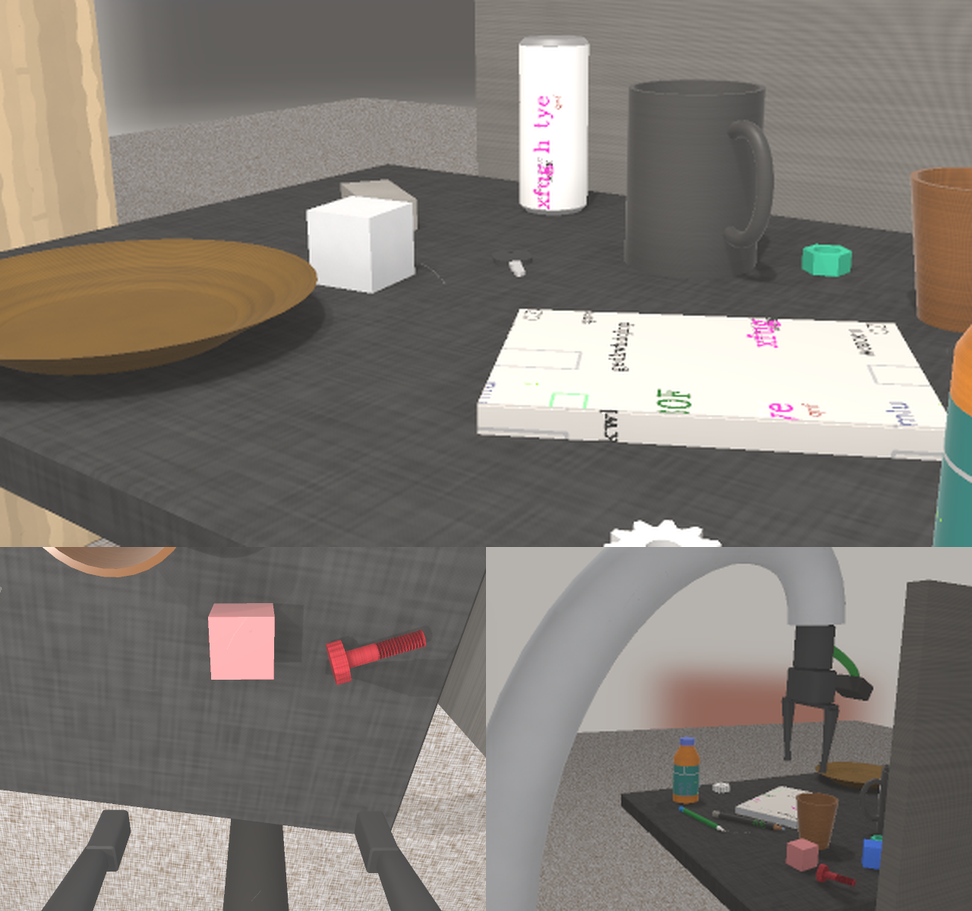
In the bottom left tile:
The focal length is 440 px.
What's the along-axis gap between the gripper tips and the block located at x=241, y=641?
around 12.1 cm

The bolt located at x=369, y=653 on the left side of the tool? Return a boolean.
false

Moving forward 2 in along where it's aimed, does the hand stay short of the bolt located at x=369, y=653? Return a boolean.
true

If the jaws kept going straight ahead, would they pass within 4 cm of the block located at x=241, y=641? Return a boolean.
true

